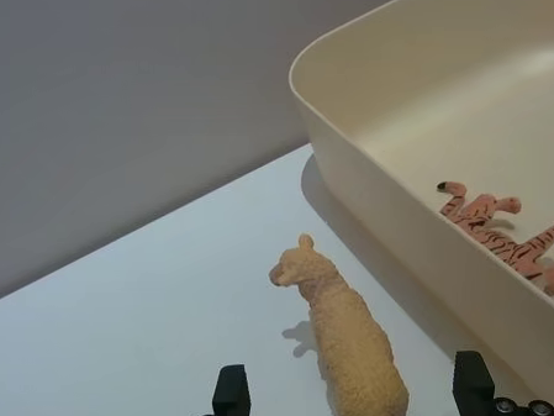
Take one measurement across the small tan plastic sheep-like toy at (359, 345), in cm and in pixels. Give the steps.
True size ≈ 2.5 cm
Edge pixels: (324, 363), (385, 333)
Apparent size = √((385 - 324)² + (363 - 333)²) = 68 px
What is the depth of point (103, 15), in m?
0.242
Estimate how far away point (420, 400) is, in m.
0.214
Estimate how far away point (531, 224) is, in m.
0.262
